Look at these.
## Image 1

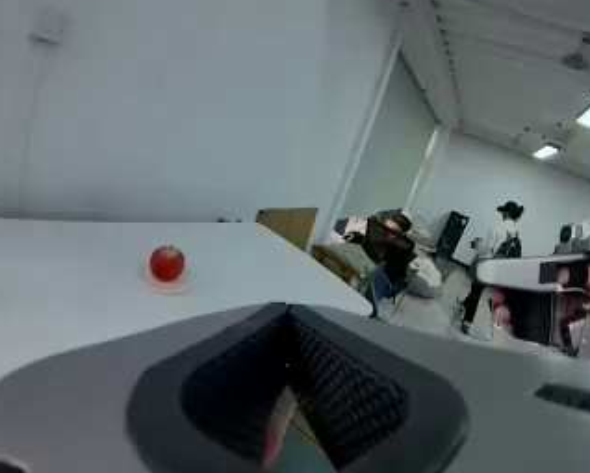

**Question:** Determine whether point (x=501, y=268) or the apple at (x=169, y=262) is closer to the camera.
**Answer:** point (x=501, y=268)

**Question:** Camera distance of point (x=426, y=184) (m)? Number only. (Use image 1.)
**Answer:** 5.34

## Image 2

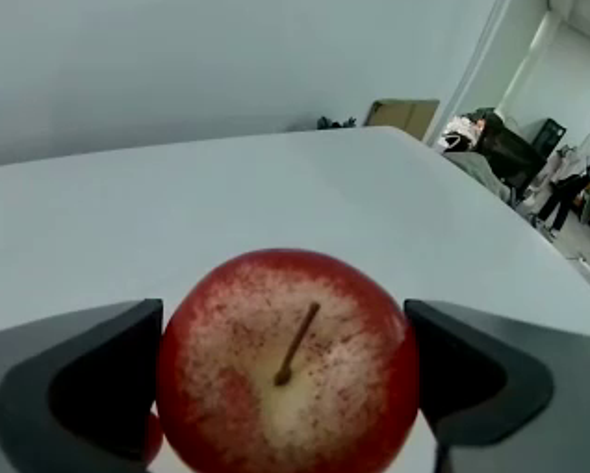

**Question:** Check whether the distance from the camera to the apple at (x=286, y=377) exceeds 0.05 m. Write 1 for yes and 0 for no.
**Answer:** 1

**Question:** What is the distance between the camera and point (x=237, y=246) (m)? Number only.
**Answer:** 0.27

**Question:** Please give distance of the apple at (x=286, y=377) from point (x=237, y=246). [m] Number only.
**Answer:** 0.18

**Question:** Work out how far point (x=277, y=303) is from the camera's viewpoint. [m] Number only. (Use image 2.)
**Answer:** 0.09

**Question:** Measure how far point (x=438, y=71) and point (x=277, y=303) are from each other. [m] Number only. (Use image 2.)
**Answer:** 1.24

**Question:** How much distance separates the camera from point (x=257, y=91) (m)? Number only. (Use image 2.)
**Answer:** 0.48

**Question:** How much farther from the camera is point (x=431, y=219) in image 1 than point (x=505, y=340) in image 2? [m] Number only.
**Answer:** 5.34

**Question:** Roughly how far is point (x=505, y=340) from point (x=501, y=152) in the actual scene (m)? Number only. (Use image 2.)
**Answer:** 2.14

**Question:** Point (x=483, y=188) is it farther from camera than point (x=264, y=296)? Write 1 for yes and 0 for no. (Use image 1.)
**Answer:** 1

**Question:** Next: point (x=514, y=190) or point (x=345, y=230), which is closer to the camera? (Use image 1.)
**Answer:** point (x=345, y=230)

